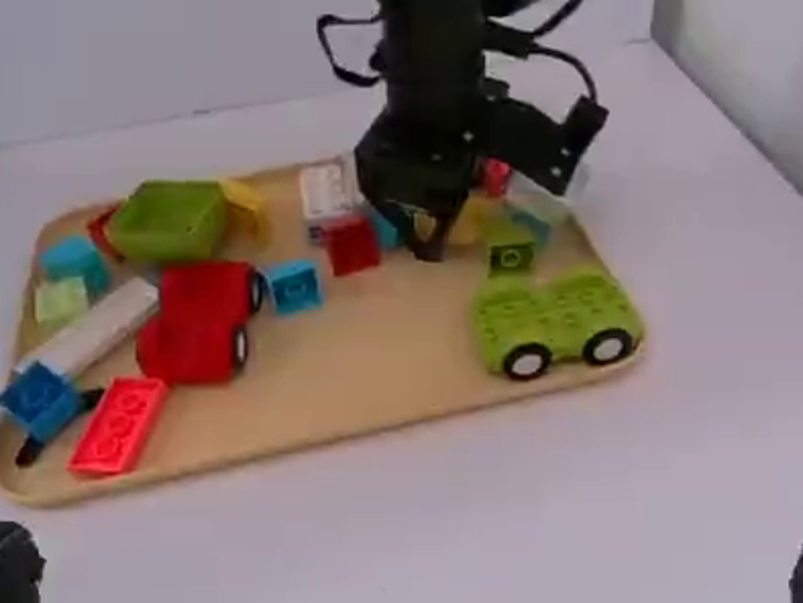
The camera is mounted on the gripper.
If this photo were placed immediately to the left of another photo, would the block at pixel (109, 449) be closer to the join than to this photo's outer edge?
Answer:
no
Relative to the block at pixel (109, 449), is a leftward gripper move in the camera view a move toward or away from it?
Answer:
toward
